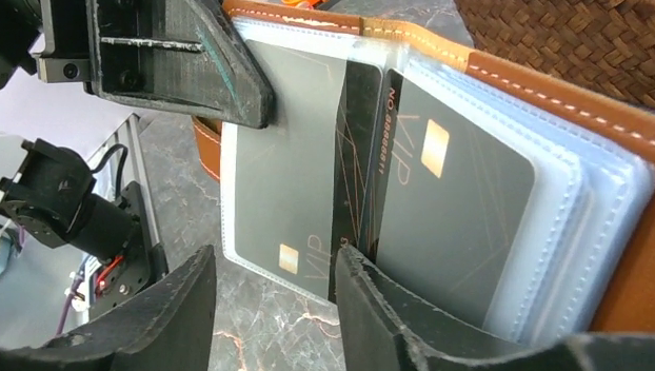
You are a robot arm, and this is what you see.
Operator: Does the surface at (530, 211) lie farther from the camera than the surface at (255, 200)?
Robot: no
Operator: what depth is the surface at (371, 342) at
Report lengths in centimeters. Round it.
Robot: 9 centimeters, roughly.
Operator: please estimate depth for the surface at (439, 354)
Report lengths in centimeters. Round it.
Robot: I'd estimate 6 centimeters.
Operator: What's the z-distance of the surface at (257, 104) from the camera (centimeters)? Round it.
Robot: The camera is 15 centimeters from the surface at (257, 104).
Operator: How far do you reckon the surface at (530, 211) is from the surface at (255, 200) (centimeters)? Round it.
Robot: Approximately 9 centimeters.
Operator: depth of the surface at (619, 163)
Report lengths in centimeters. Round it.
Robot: Looks like 9 centimeters.
